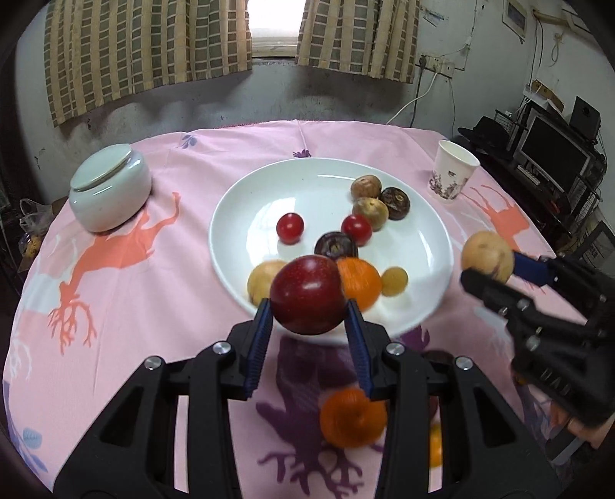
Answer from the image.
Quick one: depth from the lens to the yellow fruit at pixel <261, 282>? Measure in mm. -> About 170 mm from the camera.
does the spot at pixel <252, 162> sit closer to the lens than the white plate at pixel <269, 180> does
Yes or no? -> No
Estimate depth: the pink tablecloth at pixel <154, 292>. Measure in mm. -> The camera is 191 mm from the pink tablecloth at pixel <154, 292>.
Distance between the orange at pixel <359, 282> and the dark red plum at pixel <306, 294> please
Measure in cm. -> It comes to 8.3 cm.
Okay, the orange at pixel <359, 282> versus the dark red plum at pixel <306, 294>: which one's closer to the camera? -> Pretty sure it's the dark red plum.
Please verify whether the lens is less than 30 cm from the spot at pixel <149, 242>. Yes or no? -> Yes
